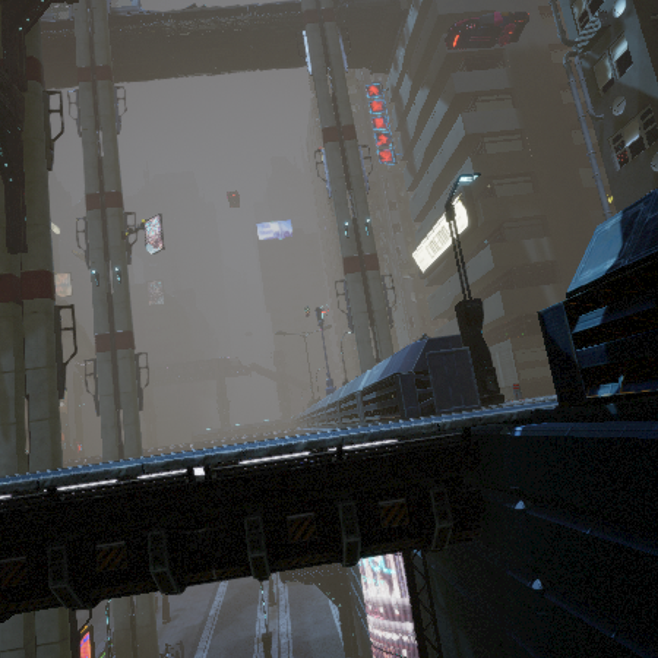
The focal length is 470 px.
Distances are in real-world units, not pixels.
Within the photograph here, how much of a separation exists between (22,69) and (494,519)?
21.9 meters

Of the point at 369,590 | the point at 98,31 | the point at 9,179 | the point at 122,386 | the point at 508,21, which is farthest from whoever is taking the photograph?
the point at 98,31

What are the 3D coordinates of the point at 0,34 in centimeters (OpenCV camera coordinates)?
(-1327, -1184, 1837)

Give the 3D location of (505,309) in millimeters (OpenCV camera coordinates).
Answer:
(10474, -1098, 29048)

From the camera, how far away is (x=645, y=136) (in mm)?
17535

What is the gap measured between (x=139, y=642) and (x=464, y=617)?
74.9 feet

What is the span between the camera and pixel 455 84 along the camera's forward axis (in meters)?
32.0

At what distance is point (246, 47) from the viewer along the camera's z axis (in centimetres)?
3631

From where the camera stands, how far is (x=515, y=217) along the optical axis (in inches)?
1199

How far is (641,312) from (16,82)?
71.4 ft

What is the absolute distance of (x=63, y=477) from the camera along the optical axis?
213 inches

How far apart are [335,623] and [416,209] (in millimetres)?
32217

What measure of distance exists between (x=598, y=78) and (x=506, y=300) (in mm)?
12702

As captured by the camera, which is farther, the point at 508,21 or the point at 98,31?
the point at 98,31

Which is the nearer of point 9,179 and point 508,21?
point 9,179

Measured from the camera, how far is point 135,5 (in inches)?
1318

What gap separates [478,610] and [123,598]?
23.4m

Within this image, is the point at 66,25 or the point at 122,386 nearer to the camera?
the point at 122,386

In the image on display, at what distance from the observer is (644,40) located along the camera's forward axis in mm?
17051

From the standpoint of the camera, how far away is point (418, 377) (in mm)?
12275

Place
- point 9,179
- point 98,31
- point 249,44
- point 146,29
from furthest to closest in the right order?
point 249,44 → point 146,29 → point 98,31 → point 9,179

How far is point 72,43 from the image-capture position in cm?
3296

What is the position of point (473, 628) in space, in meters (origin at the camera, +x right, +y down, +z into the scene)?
(2.43, 5.11, 7.98)
